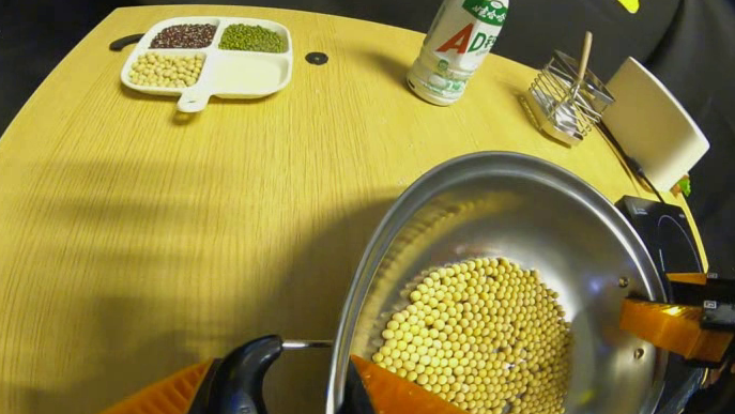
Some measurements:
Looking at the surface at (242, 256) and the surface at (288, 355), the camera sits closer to the surface at (288, 355).
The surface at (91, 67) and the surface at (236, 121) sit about 7.2 in from each other.
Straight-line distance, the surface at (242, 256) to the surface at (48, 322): 5.0 in.
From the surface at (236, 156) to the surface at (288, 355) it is 6.2 in.
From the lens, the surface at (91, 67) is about 9.1 in away.
